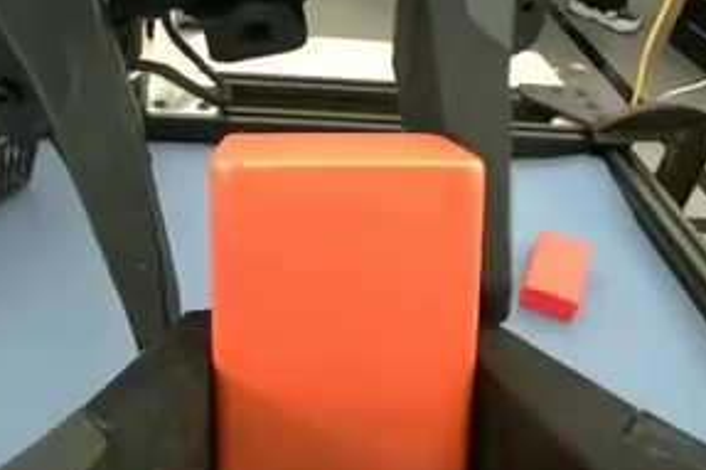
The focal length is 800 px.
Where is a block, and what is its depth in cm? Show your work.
Position in the image: (345, 210)
Edges: (217, 388), (471, 388)
Apparent span = 471 - 217 = 254 px
True span ~ 2.8 cm
Distance from the camera = focal length * true span / apparent span = 800 * 2.8 / 254 = 8.8 cm
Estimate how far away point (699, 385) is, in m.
0.404
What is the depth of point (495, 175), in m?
0.109
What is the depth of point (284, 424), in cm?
8.5
